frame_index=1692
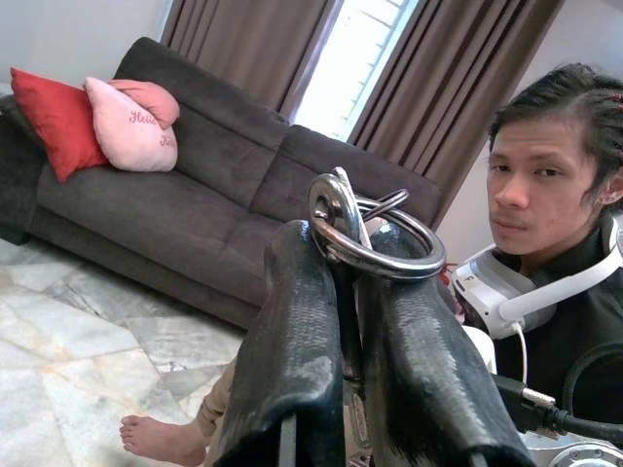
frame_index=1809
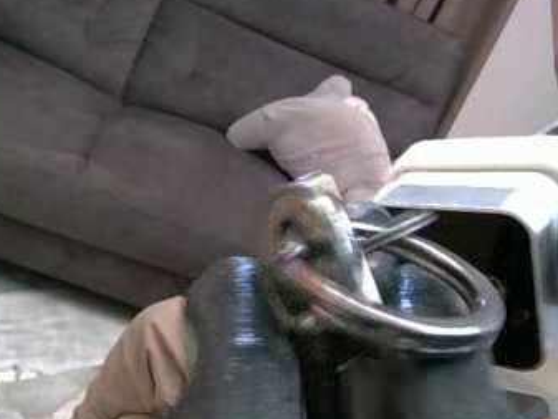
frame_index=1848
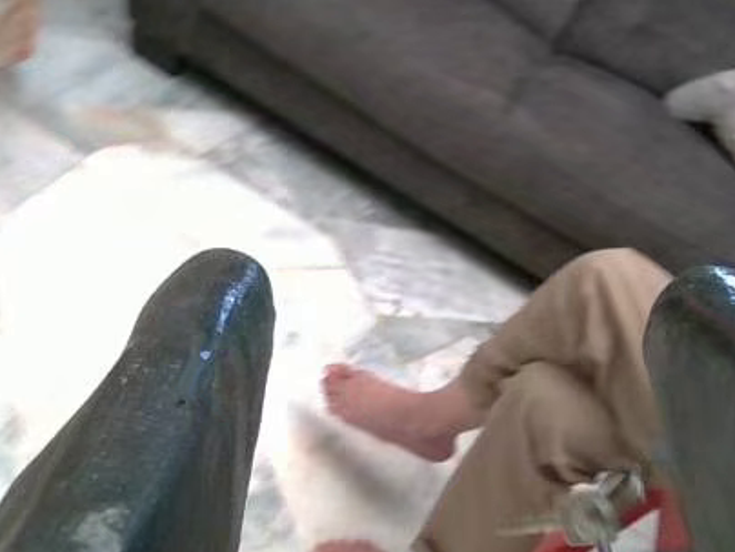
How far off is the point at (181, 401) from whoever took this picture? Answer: Approx. 7 centimetres.
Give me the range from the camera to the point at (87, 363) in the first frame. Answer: Approx. 119 centimetres.
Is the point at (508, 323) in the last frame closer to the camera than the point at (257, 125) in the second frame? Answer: Yes.
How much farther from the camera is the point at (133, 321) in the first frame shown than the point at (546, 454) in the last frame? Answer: 73 centimetres.
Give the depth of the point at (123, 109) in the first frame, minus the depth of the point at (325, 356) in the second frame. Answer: 141 centimetres.
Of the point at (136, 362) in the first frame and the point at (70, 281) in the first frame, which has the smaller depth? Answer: The point at (136, 362) in the first frame.
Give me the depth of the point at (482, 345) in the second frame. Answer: Approx. 7 centimetres.
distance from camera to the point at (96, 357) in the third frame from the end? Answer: Approx. 122 centimetres.
